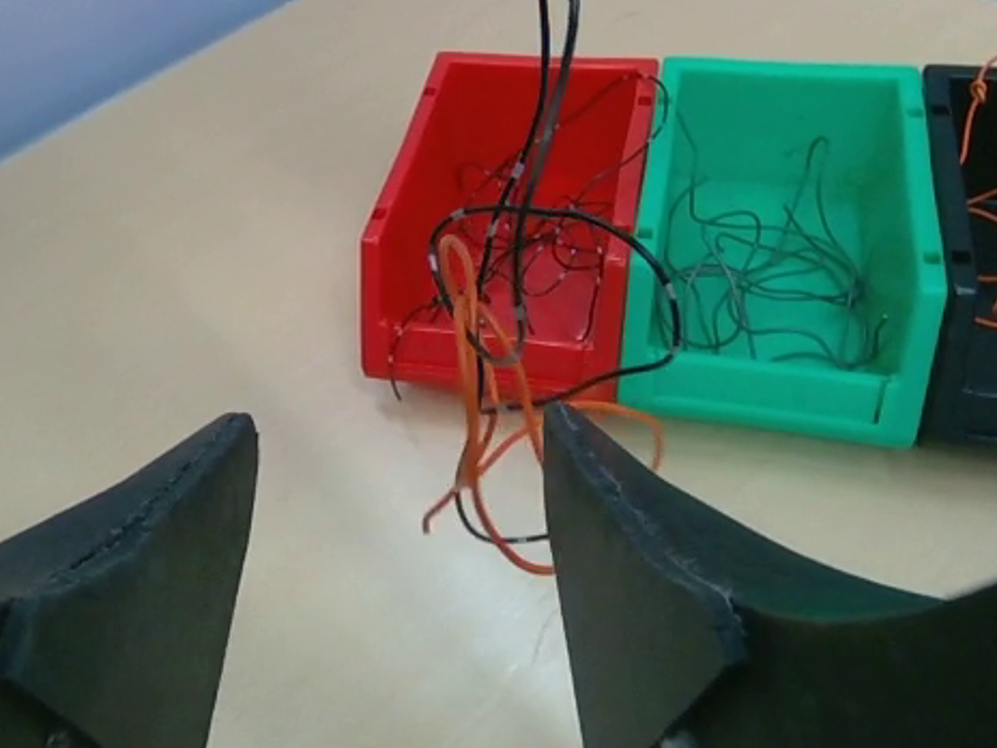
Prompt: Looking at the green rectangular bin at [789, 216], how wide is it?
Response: Approximately 11.8 cm

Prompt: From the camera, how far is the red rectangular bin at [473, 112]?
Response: Approximately 47.9 cm

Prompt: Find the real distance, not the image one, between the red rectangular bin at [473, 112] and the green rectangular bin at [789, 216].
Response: Approximately 17.9 cm

